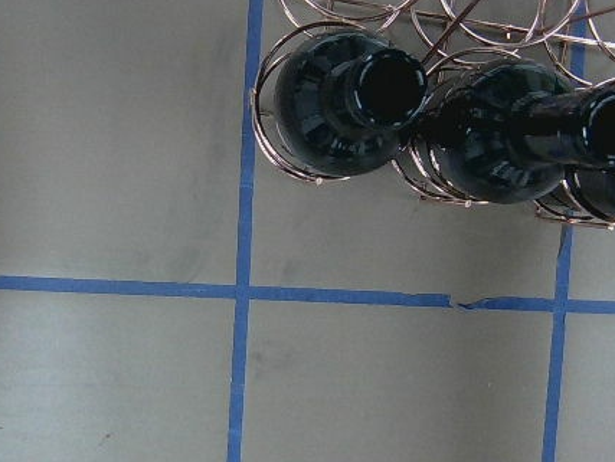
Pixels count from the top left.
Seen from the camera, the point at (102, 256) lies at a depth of 47.3 cm.
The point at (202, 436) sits 48.6 cm from the camera.
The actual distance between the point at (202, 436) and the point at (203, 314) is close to 9.1 cm.
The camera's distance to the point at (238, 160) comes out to 47.7 cm.
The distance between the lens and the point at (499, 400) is 50.3 cm.
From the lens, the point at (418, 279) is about 49.3 cm away.
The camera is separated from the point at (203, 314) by 48.1 cm.
